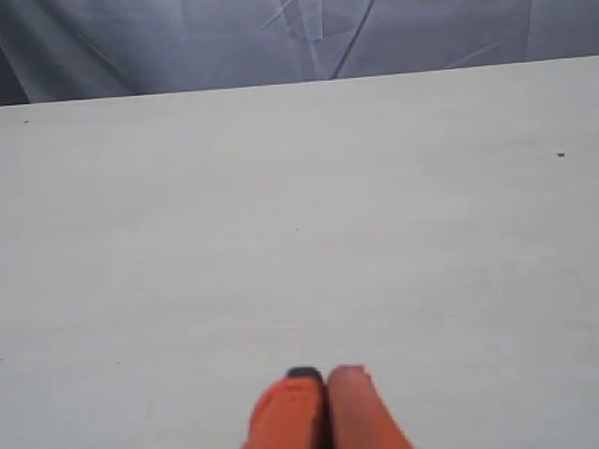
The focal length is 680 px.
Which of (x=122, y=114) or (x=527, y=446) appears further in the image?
(x=122, y=114)

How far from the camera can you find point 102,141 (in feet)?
1.91

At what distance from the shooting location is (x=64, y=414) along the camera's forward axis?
0.34 meters

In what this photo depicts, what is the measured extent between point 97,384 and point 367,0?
56.3cm

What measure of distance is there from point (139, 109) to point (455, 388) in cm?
41.2

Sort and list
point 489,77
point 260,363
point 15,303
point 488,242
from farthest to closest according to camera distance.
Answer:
point 489,77, point 488,242, point 15,303, point 260,363

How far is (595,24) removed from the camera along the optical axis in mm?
810

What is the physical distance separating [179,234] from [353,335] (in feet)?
0.50

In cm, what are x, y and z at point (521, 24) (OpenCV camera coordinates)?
(26.1, -23.5, 80.3)

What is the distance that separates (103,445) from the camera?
0.32 m

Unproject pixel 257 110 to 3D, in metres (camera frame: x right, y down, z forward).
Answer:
(-0.038, -0.103, 0.621)

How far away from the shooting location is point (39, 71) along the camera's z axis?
87.4 cm

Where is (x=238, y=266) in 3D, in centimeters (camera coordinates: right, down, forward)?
(-3.9, 2.6, 43.2)

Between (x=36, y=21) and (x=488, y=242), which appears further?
(x=36, y=21)

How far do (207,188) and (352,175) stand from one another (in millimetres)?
109

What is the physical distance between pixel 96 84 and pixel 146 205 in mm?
427

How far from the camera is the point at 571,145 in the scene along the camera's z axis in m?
0.55

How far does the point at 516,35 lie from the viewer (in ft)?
2.66

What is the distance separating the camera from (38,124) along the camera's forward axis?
0.61 metres

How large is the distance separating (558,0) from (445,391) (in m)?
0.61

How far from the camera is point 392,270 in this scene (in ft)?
1.38

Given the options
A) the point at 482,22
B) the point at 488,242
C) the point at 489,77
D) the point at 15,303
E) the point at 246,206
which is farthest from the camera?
the point at 482,22
